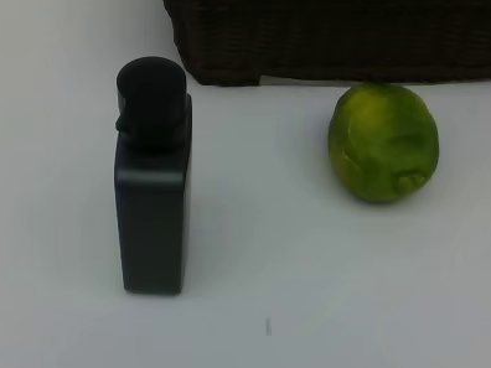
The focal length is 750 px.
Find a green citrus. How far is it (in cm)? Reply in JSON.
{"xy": [384, 141], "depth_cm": 44.5}
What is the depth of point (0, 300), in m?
0.428
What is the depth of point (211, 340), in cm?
41.8
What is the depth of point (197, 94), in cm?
53.9
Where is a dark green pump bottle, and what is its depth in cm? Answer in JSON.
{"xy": [154, 192], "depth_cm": 35.1}
